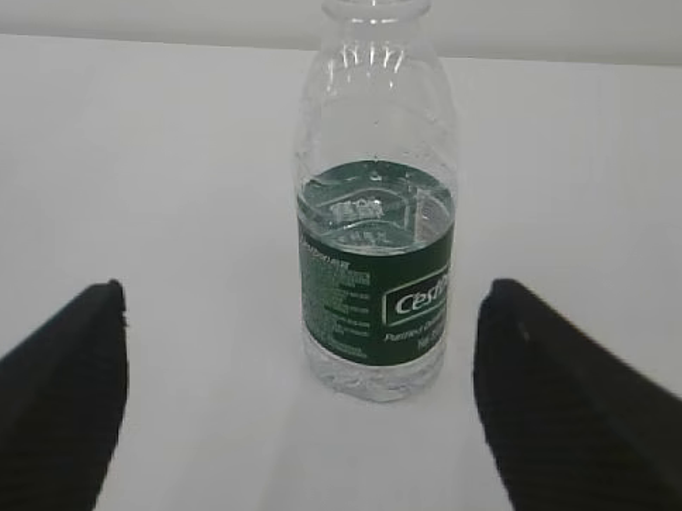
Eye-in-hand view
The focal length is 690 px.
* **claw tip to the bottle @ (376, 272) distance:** 136 mm
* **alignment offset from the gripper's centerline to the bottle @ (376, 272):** right: 32 mm; down: 69 mm
